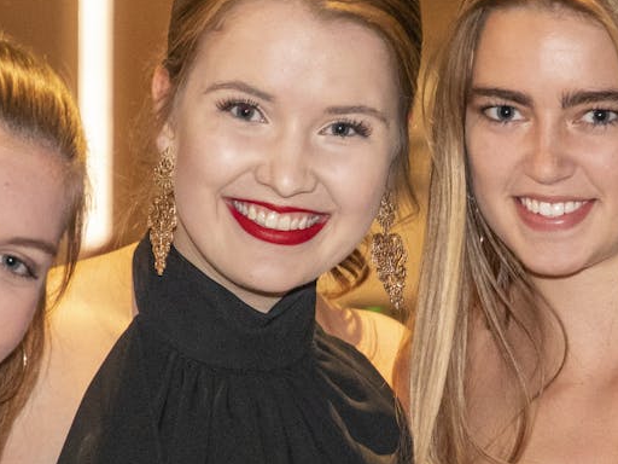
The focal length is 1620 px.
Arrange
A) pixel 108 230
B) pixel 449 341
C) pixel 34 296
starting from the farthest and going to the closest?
pixel 108 230
pixel 449 341
pixel 34 296

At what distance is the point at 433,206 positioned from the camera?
8.52ft

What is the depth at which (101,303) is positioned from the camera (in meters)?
2.41

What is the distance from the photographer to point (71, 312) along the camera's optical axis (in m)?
2.38

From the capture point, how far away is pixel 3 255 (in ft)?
6.64

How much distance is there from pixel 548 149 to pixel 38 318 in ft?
2.48

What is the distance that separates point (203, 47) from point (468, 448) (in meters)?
0.72

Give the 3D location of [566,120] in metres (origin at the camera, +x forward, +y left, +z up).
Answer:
(2.34, -0.37, 0.16)

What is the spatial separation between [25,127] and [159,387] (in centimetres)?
48

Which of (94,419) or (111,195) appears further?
(111,195)

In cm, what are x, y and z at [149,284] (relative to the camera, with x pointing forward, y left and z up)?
(241, 24, -8)

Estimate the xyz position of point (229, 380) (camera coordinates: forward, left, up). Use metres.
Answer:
(2.41, 0.12, -0.22)

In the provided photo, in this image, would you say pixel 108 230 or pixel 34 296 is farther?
pixel 108 230

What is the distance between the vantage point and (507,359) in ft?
8.50

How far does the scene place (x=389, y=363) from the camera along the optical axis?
2704mm

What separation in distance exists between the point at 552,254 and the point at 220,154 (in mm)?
506

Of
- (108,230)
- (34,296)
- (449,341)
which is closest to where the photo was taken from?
(34,296)

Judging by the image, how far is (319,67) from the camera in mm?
2265

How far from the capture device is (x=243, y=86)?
7.46 ft

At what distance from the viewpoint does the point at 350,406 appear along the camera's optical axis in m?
2.48

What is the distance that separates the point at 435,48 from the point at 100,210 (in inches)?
257

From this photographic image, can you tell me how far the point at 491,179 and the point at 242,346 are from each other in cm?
45
